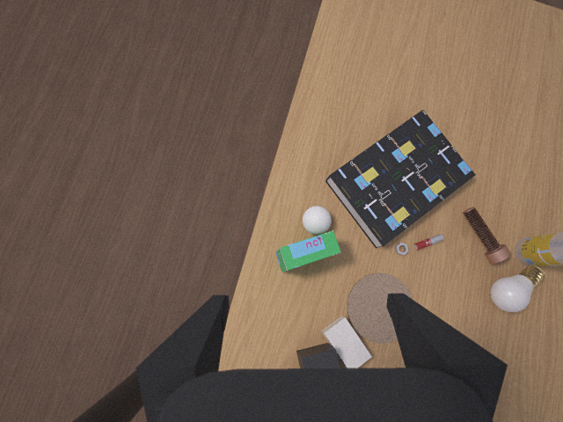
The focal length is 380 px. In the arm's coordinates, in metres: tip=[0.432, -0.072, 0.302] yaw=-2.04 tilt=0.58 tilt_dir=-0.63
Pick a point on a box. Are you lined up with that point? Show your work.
Box: at (308, 251)
Where the gripper would land: (265, 288)
Error right in the image ≈ 0.048 m
Error up in the image ≈ 0.046 m
Image right, in the arm's axes = (cos(yaw), sin(yaw)) = (cos(-2.04), sin(-2.04)) = (-0.452, -0.892)
Image up, in the arm's axes = (-sin(yaw), cos(yaw)) = (0.892, -0.452)
Move = error right × image right + error up × image up = 0.048 × (-0.452, -0.892) + 0.046 × (0.892, -0.452) = (0.019, -0.064) m
Goal = tip + move = (0.432, -0.072) + (0.019, -0.064) = (0.451, -0.136) m
Length of the move = √(0.019² + (-0.064)²) = 0.067 m
Lined up (within 0.02 m)? 0.067 ≥ 0.02, so no
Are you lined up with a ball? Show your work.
Ball: at (317, 220)
Where the gripper would land: (265, 288)
Error right in the image ≈ 0.067 m
Error up in the image ≈ 0.090 m
Image right, in the arm's axes = (cos(yaw), sin(yaw)) = (cos(-2.04), sin(-2.04)) = (-0.452, -0.892)
Image up, in the arm's axes = (-sin(yaw), cos(yaw)) = (0.892, -0.452)
Move = error right × image right + error up × image up = 0.067 × (-0.452, -0.892) + 0.090 × (0.892, -0.452) = (0.050, -0.100) m
Goal = tip + move = (0.432, -0.072) + (0.050, -0.100) = (0.482, -0.172) m
Length of the move = √(0.050² + (-0.100)²) = 0.112 m
Lined up (within 0.02 m)? 0.112 ≥ 0.02, so no
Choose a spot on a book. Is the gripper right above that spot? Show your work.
Book: at (399, 178)
Where the gripper would land: (265, 288)
Error right in the image ≈ 0.191 m
Error up in the image ≈ 0.153 m
Image right, in the arm's axes = (cos(yaw), sin(yaw)) = (cos(-2.04), sin(-2.04)) = (-0.452, -0.892)
Image up, in the arm's axes = (-sin(yaw), cos(yaw)) = (0.892, -0.452)
Move = error right × image right + error up × image up = 0.191 × (-0.452, -0.892) + 0.153 × (0.892, -0.452) = (0.050, -0.240) m
Goal = tip + move = (0.432, -0.072) + (0.050, -0.240) = (0.482, -0.312) m
Length of the move = √(0.050² + (-0.240)²) = 0.245 m
Lined up (within 0.02 m)? 0.245 ≥ 0.02, so no
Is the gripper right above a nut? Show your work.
Nut: at (398, 250)
Where the gripper would land: (265, 288)
Error right in the image ≈ 0.191 m
Error up in the image ≈ 0.053 m
Image right, in the arm's axes = (cos(yaw), sin(yaw)) = (cos(-2.04), sin(-2.04)) = (-0.452, -0.892)
Image up, in the arm's axes = (-sin(yaw), cos(yaw)) = (0.892, -0.452)
Move = error right × image right + error up × image up = 0.191 × (-0.452, -0.892) + 0.053 × (0.892, -0.452) = (-0.039, -0.194) m
Goal = tip + move = (0.432, -0.072) + (-0.039, -0.194) = (0.393, -0.266) m
Length of the move = √((-0.039)² + (-0.194)²) = 0.198 m
Lined up (within 0.02 m)? 0.198 ≥ 0.02, so no
